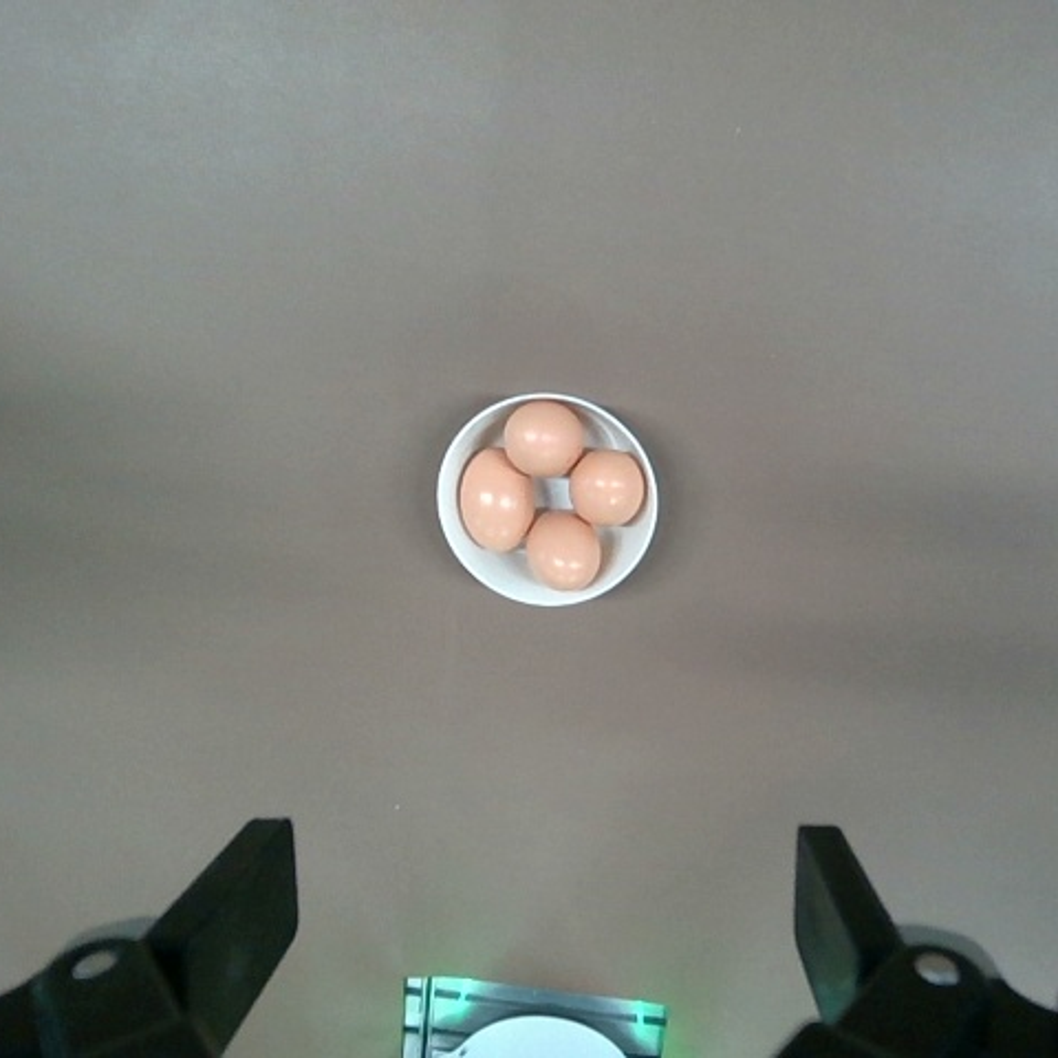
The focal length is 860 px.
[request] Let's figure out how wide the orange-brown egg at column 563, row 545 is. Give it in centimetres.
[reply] 4.0 cm.
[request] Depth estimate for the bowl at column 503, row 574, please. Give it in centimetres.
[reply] 48.9 cm.
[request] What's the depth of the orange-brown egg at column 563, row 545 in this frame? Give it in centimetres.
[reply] 46.8 cm.
